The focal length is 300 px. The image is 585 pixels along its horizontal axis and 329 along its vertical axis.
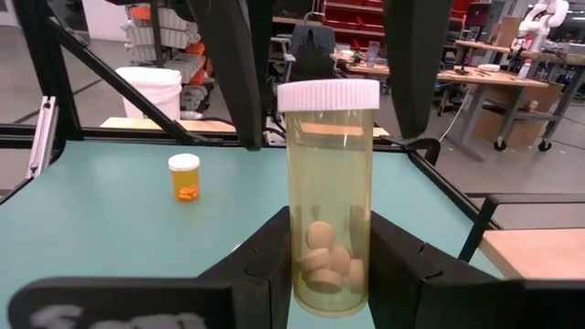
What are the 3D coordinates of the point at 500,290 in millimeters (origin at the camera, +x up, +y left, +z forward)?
(-16, -27, 39)

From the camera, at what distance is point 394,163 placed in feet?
2.16

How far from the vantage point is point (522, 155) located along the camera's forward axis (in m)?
3.05

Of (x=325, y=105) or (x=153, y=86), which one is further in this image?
(x=153, y=86)

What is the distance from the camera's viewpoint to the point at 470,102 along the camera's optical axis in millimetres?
3130

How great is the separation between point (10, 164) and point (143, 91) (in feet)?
5.55

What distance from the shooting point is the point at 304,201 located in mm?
78

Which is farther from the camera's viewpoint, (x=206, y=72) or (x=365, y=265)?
(x=206, y=72)

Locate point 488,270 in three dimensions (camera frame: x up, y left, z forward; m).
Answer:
(-0.144, -0.269, 0.405)

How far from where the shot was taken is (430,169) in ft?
2.04

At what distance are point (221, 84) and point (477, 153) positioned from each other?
11.154 feet

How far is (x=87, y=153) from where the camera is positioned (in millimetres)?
566

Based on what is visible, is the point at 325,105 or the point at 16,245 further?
the point at 16,245

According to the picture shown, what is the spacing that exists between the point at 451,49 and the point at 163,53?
3.39 m

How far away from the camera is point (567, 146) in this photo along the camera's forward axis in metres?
3.41

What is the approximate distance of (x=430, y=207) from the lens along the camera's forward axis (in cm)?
52.1

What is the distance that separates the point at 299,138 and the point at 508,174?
3.24 metres

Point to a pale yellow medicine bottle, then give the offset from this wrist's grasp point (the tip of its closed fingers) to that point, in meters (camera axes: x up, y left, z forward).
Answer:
(331, 201), offset (0.010, 0.001, -0.034)
